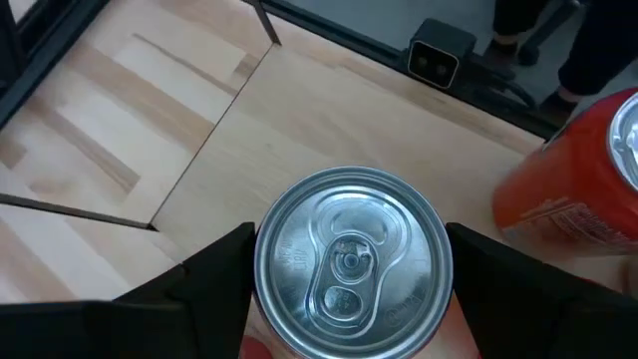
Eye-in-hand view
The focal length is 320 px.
Prompt: how much further back is the spot at column 127, row 173 compared to the spot at column 292, row 79
[1] 0.036 m [2] 0.021 m [3] 0.103 m [4] 0.061 m
Response: [4] 0.061 m

Prompt: Where along the depth axis is the spot at column 356, row 58, counting from the camera?
[1] 0.718 m [2] 0.340 m [3] 1.519 m
Response: [2] 0.340 m

Prompt: From the camera's point of view, is the spot at column 477, row 239 more than 0.05 m away?
[1] Yes [2] No
Response: [1] Yes

Prompt: distance camera the spot at column 349, row 143
[1] 0.272 m [2] 0.527 m
Response: [1] 0.272 m

Prompt: how far away is the spot at column 48, row 270 from the spot at column 127, row 173
[1] 0.262 m [2] 0.133 m [3] 0.095 m [4] 0.187 m
Response: [2] 0.133 m

